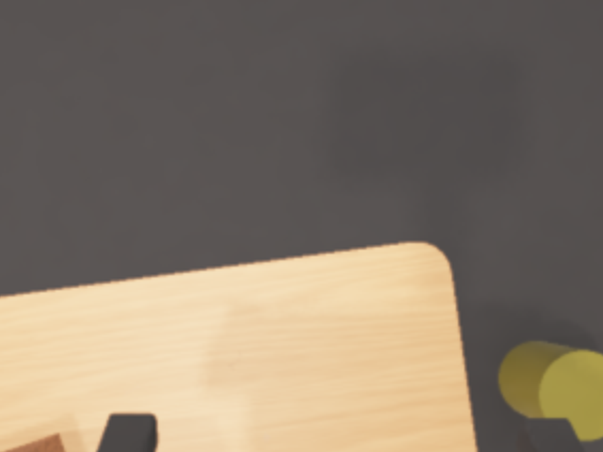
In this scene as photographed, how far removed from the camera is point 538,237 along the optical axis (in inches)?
10.71

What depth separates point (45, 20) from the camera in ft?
0.897

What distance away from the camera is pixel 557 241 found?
0.272 metres

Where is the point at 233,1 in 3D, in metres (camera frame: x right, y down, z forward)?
(-0.025, -0.081, 0.276)

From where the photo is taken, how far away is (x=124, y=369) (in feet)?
0.864

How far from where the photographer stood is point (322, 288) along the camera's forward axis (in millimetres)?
268

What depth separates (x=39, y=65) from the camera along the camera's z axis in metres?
0.272

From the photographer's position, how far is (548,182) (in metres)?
0.274

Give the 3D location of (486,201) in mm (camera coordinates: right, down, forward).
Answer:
(66, -8, 273)

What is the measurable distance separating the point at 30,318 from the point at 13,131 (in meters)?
0.068

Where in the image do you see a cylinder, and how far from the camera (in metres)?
(565, 386), 0.226 metres

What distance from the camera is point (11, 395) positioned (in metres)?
0.261
